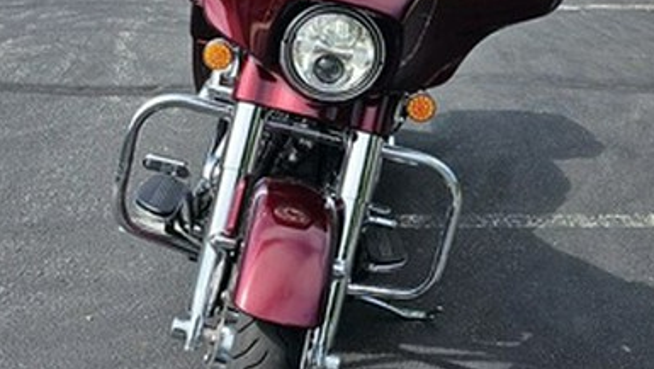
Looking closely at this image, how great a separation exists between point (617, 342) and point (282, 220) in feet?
4.92

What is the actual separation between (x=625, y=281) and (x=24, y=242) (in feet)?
7.55

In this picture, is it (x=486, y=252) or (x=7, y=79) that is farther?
(x=7, y=79)

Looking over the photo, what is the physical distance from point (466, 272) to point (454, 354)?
0.56 meters

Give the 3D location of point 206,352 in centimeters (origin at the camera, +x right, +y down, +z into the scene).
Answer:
(-38, 53, 325)

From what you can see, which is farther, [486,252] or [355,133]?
[486,252]

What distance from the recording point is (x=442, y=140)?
5.08m

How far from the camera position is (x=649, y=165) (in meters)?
4.84

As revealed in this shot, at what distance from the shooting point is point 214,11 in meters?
2.72

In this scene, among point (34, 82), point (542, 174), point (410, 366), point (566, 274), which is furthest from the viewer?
point (34, 82)

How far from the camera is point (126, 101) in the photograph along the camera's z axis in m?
5.47

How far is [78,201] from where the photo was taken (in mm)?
4333

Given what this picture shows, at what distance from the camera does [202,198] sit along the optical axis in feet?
10.0

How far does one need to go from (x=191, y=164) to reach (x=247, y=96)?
6.89 ft

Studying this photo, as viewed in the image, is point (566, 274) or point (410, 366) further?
point (566, 274)

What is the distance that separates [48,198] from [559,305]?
2.17 m

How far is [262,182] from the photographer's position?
2607 millimetres

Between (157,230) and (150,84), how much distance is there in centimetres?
290

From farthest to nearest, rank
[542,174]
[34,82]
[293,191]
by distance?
1. [34,82]
2. [542,174]
3. [293,191]

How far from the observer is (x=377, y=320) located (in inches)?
139

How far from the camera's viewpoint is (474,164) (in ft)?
15.8

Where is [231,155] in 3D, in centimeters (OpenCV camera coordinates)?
(-25, -8, 267)

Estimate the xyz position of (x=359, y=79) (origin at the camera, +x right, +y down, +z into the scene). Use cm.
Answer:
(8, -25, 242)
